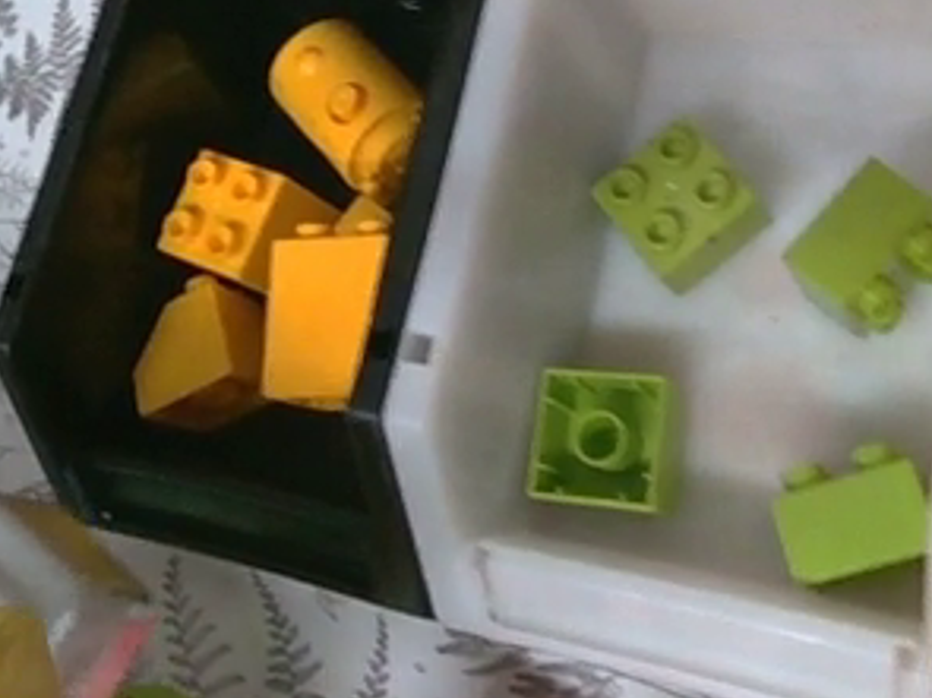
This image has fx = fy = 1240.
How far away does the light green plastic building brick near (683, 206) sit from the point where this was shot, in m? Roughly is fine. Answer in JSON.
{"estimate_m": 0.31}
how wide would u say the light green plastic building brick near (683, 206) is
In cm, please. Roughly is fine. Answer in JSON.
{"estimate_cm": 3}
